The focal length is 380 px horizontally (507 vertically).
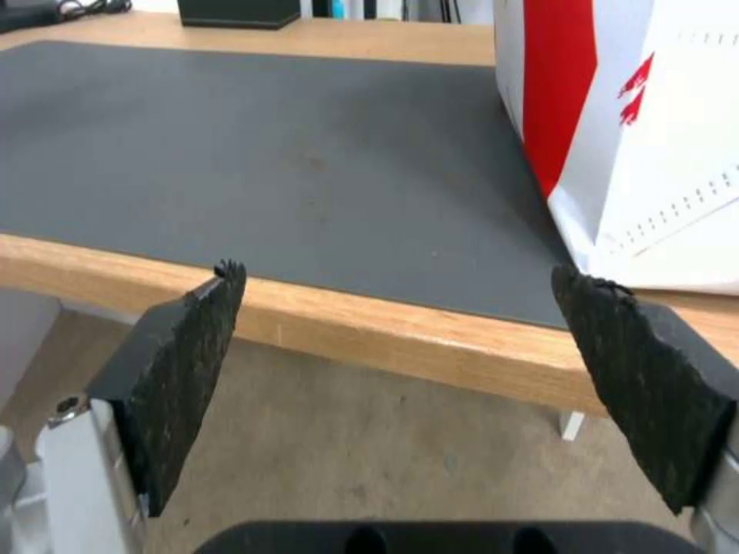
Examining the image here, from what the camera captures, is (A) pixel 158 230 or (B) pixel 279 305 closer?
(B) pixel 279 305

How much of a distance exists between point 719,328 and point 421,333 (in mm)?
165

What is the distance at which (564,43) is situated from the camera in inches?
8.55

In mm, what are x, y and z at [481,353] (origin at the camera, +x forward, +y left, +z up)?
(210, -62, -33)

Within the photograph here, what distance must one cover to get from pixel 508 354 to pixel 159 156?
1.078 ft

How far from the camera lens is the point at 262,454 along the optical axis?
106.3 cm

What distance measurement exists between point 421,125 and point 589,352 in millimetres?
306

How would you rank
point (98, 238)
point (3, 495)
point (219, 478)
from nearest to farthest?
point (3, 495)
point (98, 238)
point (219, 478)

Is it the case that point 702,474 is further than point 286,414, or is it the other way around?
point 286,414

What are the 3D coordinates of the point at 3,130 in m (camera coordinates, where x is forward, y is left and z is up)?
(0.388, 0.387, 0.114)

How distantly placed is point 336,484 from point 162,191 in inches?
33.69

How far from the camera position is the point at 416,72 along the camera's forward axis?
0.500 meters

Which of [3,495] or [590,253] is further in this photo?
[590,253]

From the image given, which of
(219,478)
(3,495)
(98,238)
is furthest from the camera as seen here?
(219,478)

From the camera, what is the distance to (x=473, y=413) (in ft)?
3.679

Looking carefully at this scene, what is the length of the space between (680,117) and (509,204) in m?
0.121

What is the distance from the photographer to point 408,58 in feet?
1.804

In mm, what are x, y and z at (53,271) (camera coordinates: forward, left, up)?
(266, 230, 2)

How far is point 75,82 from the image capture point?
48.7 cm

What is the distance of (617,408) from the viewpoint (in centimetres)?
9.9

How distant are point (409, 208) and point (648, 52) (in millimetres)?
159

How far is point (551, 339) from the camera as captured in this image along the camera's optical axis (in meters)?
0.211

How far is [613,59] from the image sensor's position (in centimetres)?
18.4
